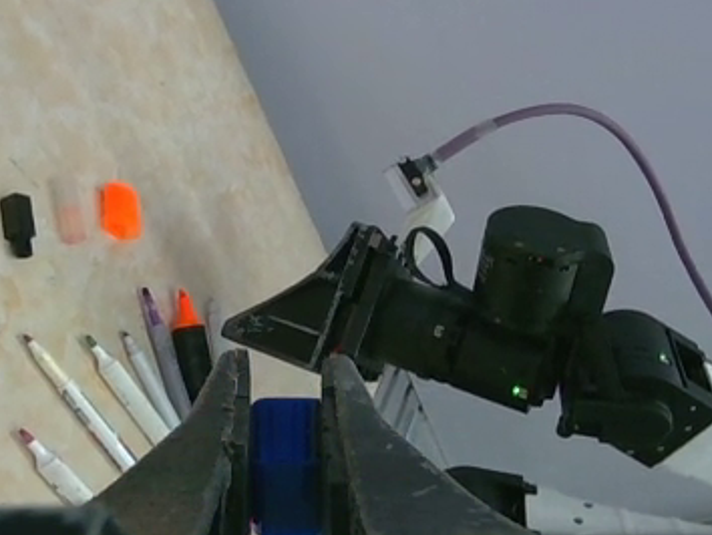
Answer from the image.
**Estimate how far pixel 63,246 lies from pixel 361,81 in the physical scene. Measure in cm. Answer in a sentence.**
distance from pixel 361,81 to pixel 63,246 is roughly 44.1 cm

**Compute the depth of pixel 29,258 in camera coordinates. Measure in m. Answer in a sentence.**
The depth of pixel 29,258 is 0.415 m.

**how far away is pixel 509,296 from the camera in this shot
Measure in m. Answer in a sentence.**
The distance between the lens and pixel 509,296 is 0.452 m.

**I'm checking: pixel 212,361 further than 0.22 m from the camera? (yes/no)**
Yes

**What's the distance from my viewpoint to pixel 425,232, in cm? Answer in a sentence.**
From the lens, pixel 425,232 is about 51.1 cm away.

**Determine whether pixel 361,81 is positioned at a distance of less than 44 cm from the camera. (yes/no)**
No

